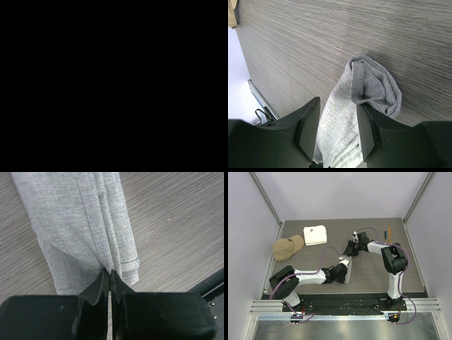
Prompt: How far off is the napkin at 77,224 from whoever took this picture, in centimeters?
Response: 13.4 centimeters.

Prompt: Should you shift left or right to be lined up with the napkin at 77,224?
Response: Left.

